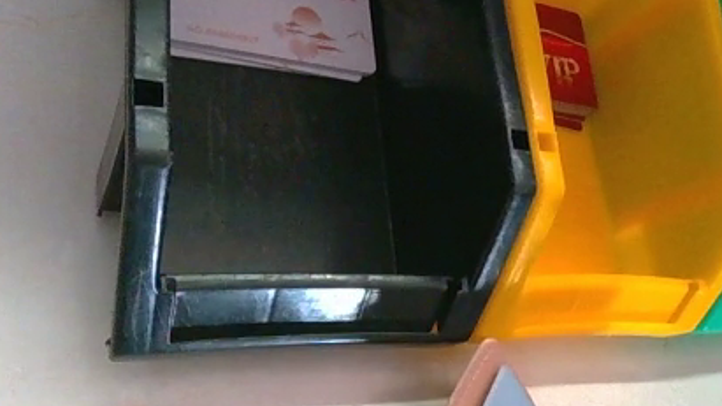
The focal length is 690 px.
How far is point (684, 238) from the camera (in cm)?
30.2
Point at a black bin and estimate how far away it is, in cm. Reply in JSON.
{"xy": [313, 306], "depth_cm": 21.4}
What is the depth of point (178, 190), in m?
0.238
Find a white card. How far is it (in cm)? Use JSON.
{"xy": [267, 0], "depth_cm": 26.6}
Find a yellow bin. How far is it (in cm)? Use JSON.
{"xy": [628, 301], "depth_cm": 27.8}
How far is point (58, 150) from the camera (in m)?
0.224
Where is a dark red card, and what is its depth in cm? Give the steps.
Position in the image: (566, 67)
Edge pixels: (559, 9), (579, 129)
Size in pixels = sqrt((579 - 559)^2 + (129 - 9)^2) = 122 px
Real size ≈ 6.1 cm
Depth = focal length * real size / size in pixels = 690 * 6.1 / 122 = 34.5 cm
